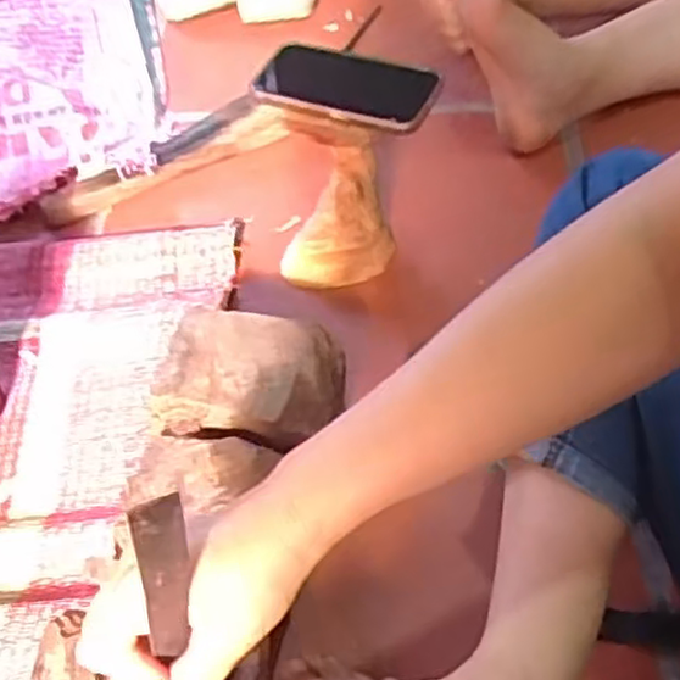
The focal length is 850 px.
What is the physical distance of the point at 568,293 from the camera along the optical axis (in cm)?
36.6

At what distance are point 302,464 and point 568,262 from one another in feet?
0.475

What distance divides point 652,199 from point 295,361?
33.6cm

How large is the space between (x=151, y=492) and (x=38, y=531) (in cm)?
13.5

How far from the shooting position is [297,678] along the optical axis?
52.5cm

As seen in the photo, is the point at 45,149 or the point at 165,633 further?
the point at 45,149

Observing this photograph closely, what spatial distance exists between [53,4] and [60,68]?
163 millimetres

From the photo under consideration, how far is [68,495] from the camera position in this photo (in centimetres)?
68.6

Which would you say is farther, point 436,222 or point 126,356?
point 436,222

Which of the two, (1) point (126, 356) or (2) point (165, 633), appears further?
(1) point (126, 356)

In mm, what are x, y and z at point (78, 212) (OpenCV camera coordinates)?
(-266, -123, 910)

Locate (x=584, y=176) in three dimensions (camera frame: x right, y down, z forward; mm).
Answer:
(160, -103, 573)

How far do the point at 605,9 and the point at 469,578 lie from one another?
713 mm

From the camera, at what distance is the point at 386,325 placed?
0.792m

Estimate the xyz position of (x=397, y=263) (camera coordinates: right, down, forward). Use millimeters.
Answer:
(57, -69, 846)

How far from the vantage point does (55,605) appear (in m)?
0.598

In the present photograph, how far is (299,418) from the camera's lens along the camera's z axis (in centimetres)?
62.2

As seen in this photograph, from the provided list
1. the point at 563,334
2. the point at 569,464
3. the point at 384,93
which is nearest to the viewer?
the point at 563,334

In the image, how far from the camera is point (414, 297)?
2.664ft

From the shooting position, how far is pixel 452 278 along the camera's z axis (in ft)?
2.728

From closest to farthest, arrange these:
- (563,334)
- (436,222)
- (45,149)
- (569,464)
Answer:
1. (563,334)
2. (569,464)
3. (436,222)
4. (45,149)

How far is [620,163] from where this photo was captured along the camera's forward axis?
1.864ft

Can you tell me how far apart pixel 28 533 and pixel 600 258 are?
1.611 feet
